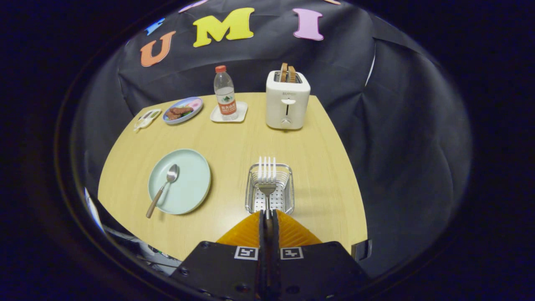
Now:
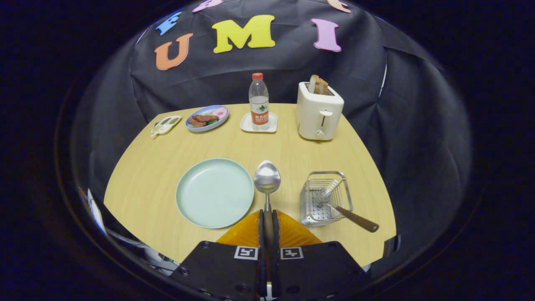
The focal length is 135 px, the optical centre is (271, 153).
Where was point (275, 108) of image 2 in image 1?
[248, 97]
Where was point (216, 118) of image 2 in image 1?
[190, 110]
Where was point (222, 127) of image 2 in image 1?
[195, 119]
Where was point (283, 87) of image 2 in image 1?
[260, 76]
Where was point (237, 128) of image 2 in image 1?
[208, 119]
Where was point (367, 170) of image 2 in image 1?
[338, 162]
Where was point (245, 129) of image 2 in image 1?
[215, 119]
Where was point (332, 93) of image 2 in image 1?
[301, 81]
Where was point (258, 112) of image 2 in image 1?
[223, 103]
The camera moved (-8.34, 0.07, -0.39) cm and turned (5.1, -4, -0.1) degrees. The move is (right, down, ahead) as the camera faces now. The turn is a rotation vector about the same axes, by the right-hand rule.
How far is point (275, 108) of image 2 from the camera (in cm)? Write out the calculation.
In image 1: (248, 97)
Lens distortion: too large to triangulate
Estimated depth ~ 62.4 cm
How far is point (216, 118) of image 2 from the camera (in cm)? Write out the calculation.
In image 1: (190, 110)
Lens distortion: too large to triangulate
Estimated depth ~ 53.4 cm
